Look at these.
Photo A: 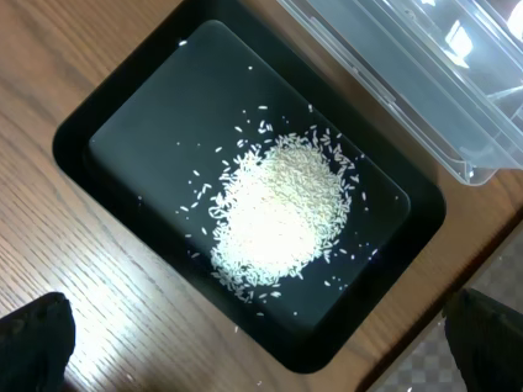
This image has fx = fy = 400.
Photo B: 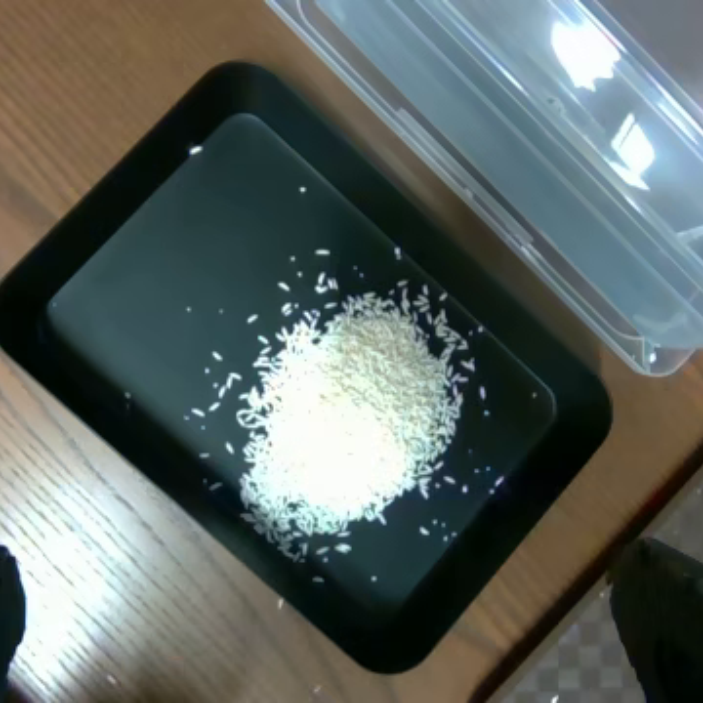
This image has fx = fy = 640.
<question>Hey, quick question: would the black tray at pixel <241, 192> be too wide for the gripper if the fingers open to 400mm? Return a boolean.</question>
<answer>False</answer>
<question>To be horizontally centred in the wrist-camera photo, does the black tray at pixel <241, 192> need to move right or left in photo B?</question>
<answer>Right</answer>
